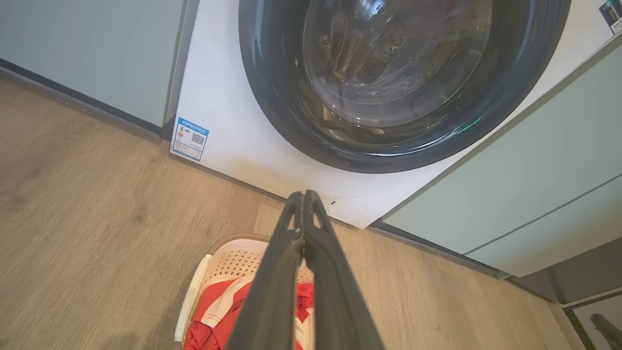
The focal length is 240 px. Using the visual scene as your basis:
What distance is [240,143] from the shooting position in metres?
0.546

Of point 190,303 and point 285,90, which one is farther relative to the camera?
point 285,90

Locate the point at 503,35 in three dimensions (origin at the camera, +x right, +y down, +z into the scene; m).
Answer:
(0.303, -0.208, 0.359)

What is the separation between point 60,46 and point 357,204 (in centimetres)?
73.4

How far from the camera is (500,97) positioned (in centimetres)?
40.7

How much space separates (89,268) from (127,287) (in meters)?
0.070

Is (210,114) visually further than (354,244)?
No

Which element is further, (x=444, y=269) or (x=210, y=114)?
(x=444, y=269)

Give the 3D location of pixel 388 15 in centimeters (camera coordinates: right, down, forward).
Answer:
(12.8, -24.6, 38.1)

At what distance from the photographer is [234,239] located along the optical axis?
1.324 feet

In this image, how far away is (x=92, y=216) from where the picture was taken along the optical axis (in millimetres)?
444

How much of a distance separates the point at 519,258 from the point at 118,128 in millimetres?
1444

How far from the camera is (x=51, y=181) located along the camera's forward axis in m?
0.443

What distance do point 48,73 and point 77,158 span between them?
0.599 ft

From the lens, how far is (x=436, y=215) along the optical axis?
728mm

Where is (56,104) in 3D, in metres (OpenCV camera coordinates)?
(-0.603, -0.152, 0.541)

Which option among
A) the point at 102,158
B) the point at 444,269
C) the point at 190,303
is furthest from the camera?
the point at 444,269

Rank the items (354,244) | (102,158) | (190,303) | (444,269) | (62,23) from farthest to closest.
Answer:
(444,269) > (354,244) > (102,158) > (62,23) > (190,303)

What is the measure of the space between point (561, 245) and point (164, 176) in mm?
1364

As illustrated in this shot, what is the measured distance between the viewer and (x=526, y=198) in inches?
26.21

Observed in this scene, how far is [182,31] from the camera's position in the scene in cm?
39.7

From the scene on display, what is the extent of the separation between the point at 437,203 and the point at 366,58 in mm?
478

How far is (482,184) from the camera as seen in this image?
2.059 ft
